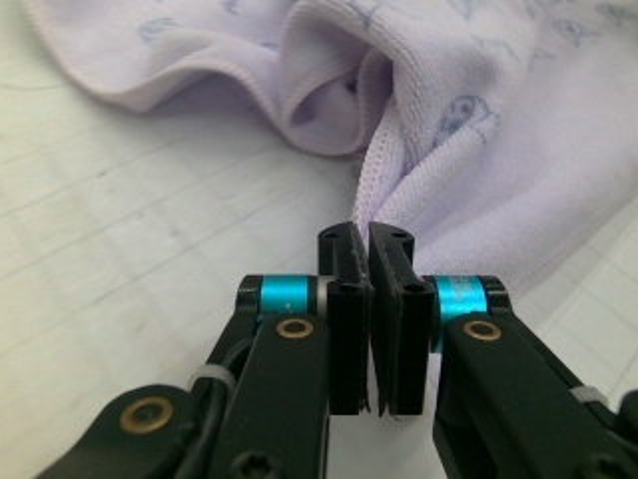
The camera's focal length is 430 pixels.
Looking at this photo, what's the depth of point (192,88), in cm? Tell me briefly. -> Point (192,88) has a depth from the camera of 19.3 centimetres.
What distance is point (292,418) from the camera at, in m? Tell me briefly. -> Point (292,418) sits 0.053 metres from the camera.
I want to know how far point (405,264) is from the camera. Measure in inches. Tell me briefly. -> The z-distance from the camera to point (405,264) is 3.3 inches.
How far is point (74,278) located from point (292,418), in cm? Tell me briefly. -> The vector from point (74,278) to point (292,418) has a length of 10.7 centimetres.
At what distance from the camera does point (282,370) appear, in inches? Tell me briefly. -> In camera coordinates, point (282,370) has a depth of 2.4 inches.
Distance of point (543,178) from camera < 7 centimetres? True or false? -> False.
